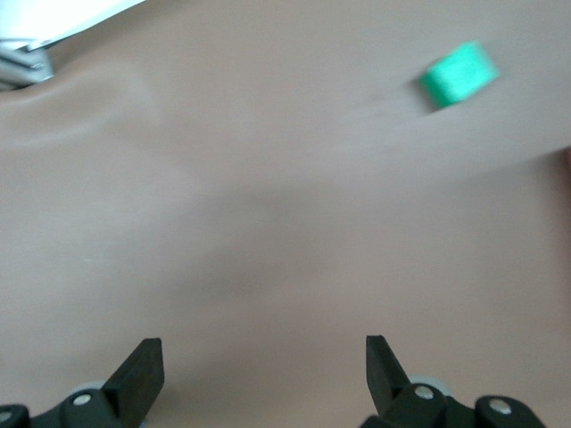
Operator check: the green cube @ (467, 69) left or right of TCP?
right
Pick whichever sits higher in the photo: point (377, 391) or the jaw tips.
the jaw tips
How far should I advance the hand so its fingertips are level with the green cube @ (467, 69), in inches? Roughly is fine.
9
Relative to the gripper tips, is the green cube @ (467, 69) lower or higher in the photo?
higher
